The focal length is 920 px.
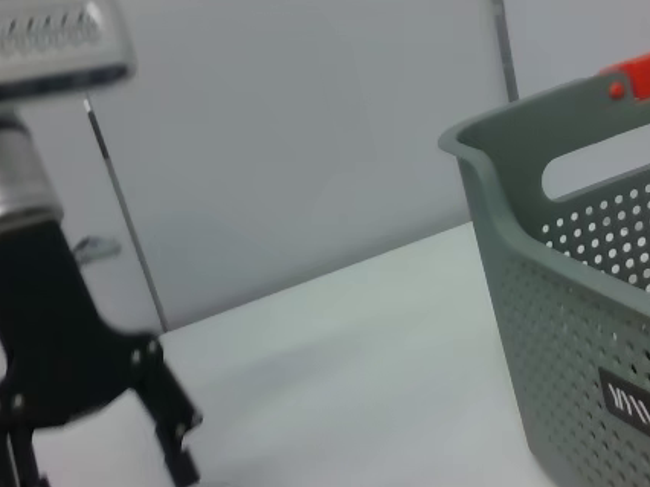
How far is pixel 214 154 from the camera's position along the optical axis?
2.835 ft

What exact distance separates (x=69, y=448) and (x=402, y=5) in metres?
0.489

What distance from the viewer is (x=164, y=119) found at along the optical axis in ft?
2.766

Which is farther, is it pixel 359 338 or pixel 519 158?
pixel 359 338

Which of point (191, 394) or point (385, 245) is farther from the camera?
point (385, 245)

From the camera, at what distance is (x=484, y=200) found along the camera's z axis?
1.428ft

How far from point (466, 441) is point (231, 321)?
1.073ft

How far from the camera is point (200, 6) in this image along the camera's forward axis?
0.821 meters

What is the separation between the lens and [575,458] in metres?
0.450

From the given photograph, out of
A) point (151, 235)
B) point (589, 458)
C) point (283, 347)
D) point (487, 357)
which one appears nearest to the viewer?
point (589, 458)

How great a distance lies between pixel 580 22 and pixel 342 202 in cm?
27.4

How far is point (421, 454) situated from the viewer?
22.04 inches

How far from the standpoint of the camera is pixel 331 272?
2.881 feet

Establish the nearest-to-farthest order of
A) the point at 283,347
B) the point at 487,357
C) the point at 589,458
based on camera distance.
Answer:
the point at 589,458
the point at 487,357
the point at 283,347

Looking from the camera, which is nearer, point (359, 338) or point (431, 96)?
point (359, 338)

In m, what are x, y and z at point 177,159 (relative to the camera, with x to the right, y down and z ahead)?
(-0.137, -0.078, 0.857)

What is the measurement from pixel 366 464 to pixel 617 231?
20.4cm

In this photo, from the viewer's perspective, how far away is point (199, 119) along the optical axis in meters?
0.851

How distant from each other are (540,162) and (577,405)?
148 millimetres

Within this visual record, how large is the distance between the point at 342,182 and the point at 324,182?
18mm

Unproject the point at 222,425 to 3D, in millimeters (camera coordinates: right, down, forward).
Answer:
(-74, 130, 661)

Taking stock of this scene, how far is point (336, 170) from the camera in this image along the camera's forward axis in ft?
2.945

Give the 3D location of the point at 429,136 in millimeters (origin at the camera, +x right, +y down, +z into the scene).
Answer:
(103, -105, 911)
